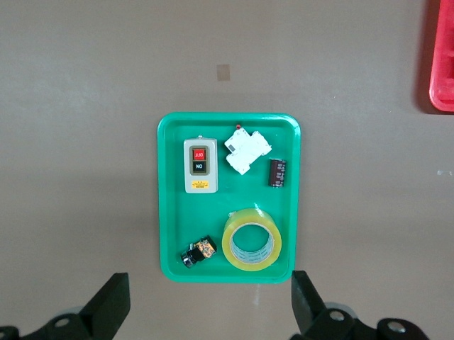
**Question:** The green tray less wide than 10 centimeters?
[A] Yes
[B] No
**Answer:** B

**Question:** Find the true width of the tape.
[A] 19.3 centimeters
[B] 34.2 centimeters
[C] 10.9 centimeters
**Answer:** C

